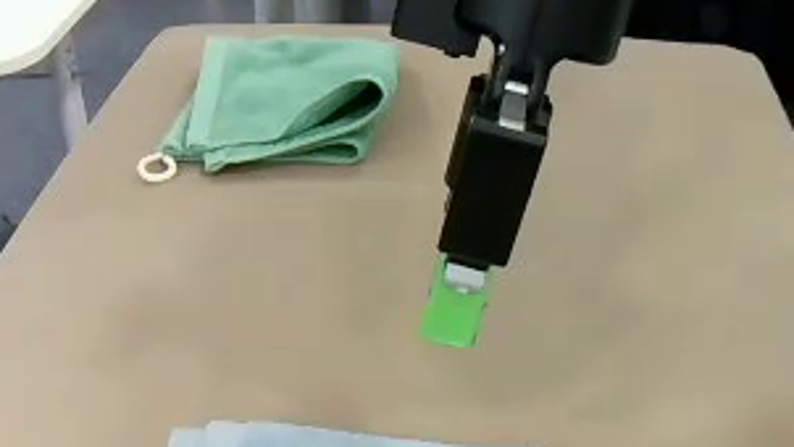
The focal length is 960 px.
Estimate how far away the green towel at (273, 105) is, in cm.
78.2
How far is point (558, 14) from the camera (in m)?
0.341
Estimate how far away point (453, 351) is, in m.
0.558
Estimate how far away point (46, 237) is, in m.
0.625
